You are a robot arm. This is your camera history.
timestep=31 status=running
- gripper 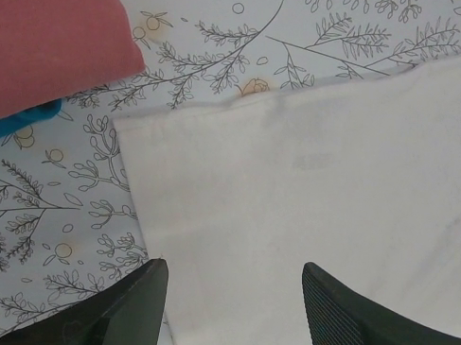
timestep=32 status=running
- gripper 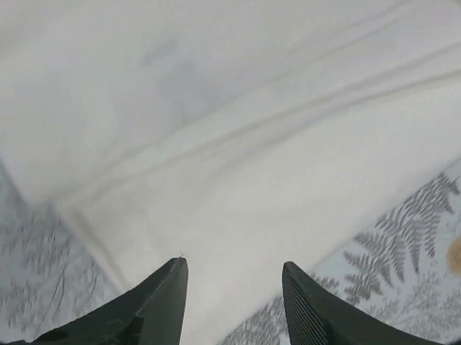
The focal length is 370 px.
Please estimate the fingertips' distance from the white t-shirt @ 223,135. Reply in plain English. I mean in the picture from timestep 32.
It measures 13 cm.
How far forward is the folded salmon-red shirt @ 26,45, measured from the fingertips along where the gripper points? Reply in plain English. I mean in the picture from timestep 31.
7 cm more.
